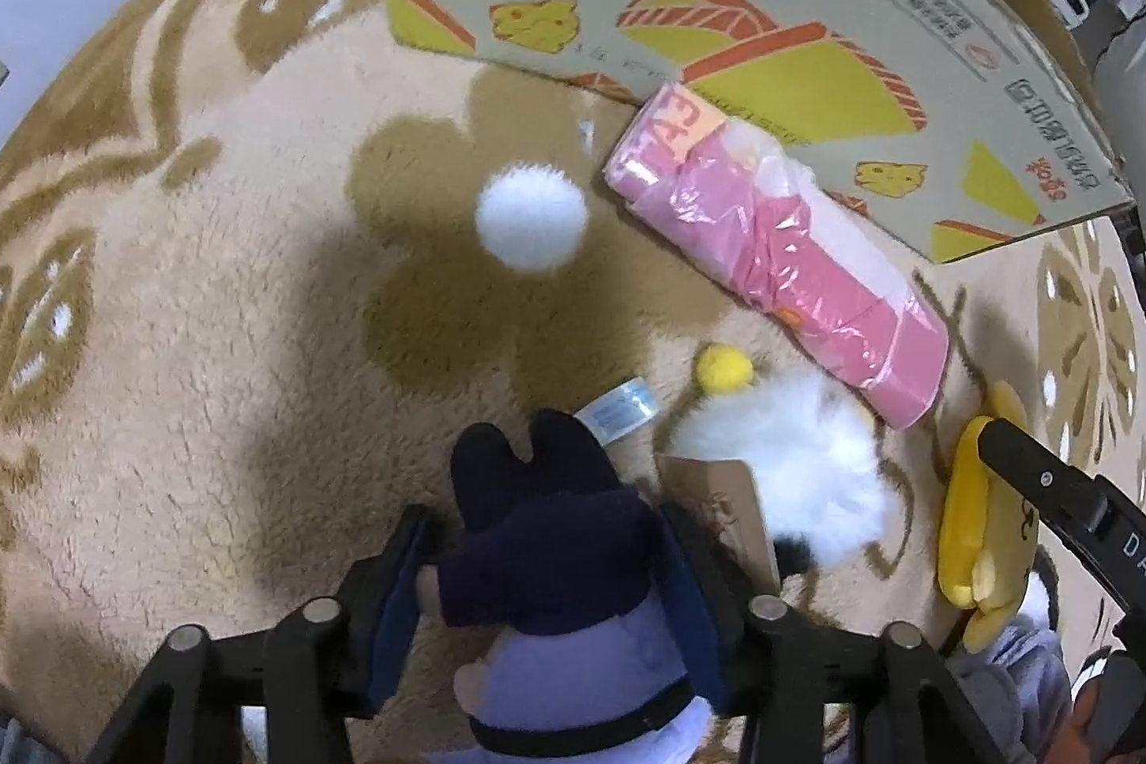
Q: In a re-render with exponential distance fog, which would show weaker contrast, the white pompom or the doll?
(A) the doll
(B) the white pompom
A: B
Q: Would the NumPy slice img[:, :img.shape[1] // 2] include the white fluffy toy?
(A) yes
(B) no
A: B
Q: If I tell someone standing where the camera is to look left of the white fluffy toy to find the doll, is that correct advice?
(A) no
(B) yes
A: B
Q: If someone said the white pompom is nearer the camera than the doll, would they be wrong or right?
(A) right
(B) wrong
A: B
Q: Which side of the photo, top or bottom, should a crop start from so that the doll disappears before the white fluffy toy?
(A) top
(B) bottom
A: B
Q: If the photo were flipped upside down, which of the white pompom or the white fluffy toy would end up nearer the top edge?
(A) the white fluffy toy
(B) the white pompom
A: A
